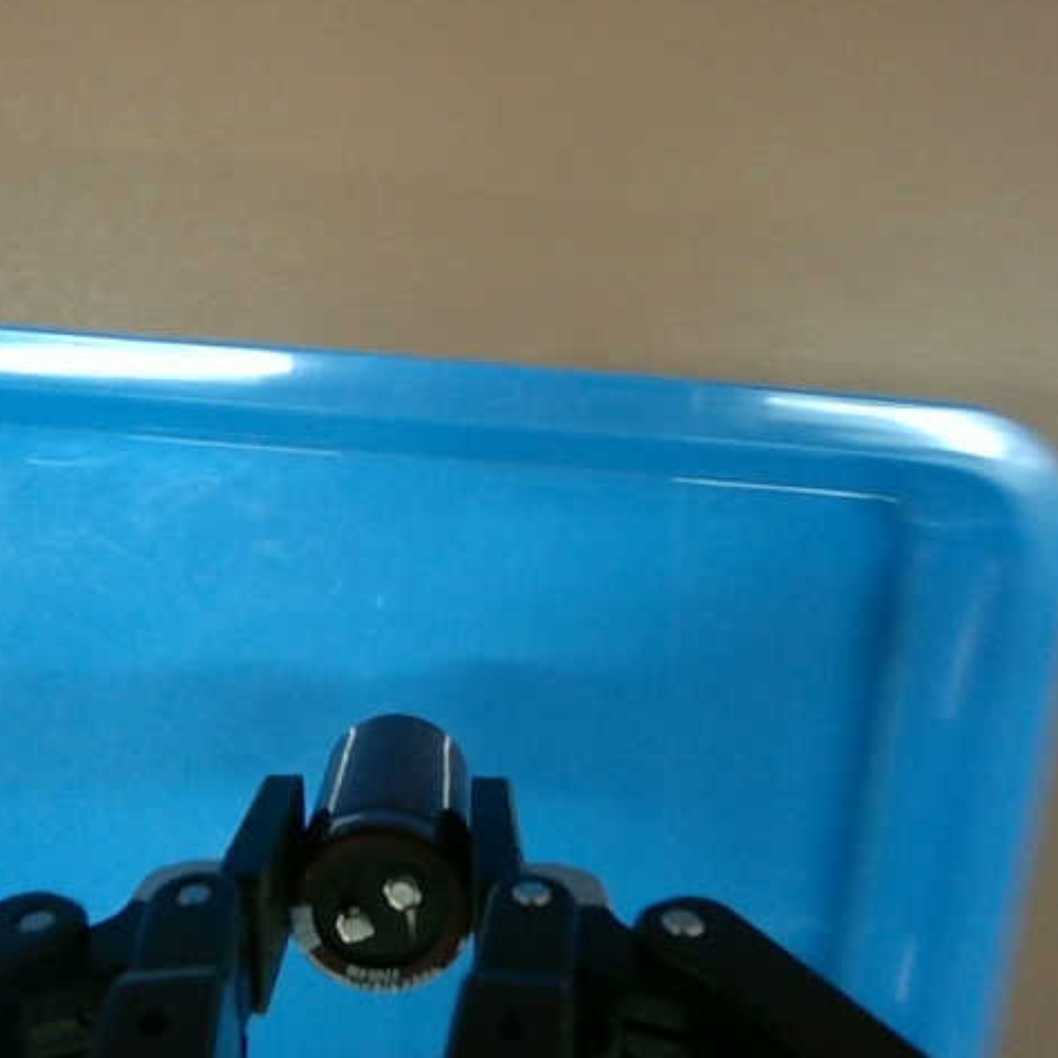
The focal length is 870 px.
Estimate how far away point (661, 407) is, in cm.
19.5
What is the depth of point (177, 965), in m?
0.098
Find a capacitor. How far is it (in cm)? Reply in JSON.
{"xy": [382, 896], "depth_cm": 13.3}
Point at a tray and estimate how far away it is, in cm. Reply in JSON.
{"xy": [56, 588], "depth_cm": 22.4}
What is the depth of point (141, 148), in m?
0.209
